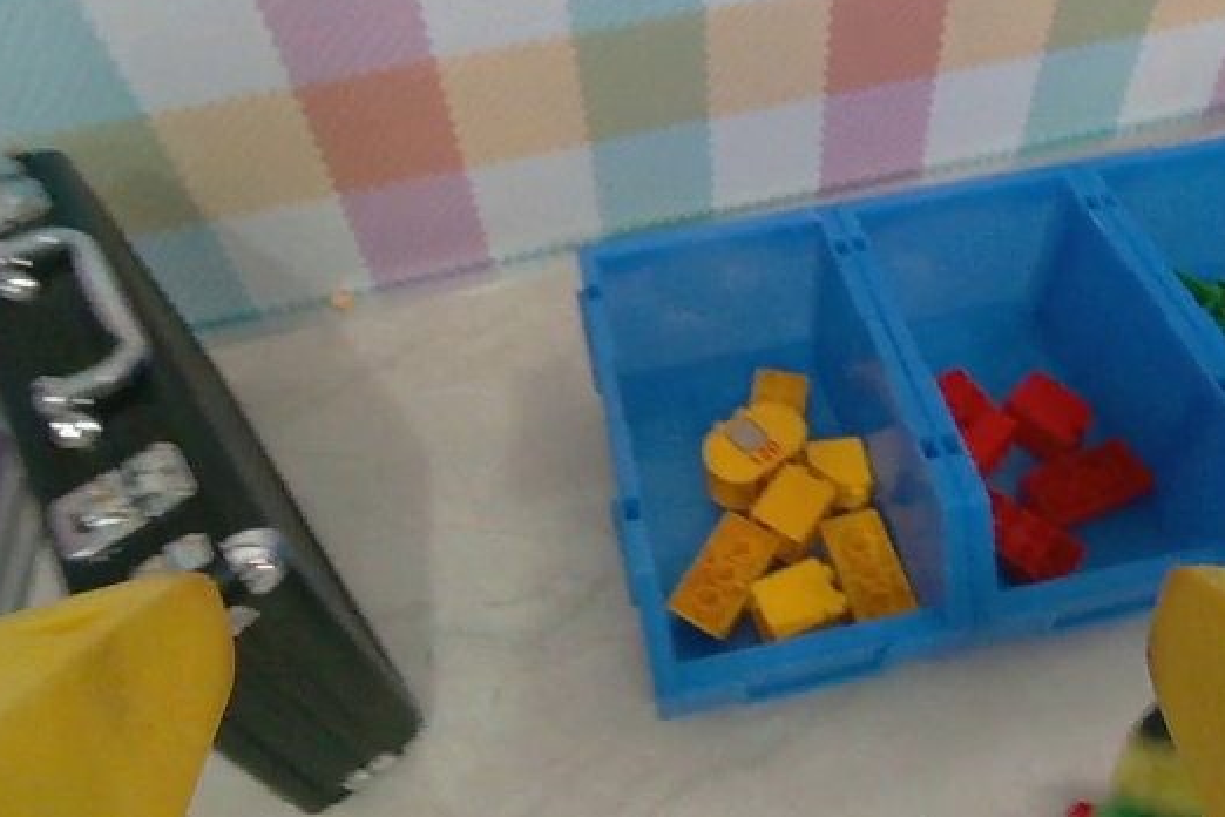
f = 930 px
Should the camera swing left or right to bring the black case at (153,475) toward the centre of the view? left
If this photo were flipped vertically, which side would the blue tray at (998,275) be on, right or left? right
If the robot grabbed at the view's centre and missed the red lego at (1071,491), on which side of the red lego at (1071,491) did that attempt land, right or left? left
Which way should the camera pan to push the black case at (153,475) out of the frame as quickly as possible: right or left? right
